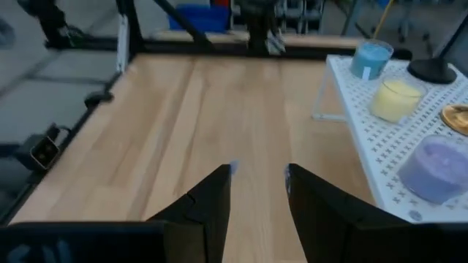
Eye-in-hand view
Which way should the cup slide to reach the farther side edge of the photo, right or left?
left

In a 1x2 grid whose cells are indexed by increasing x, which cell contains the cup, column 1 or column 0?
column 1

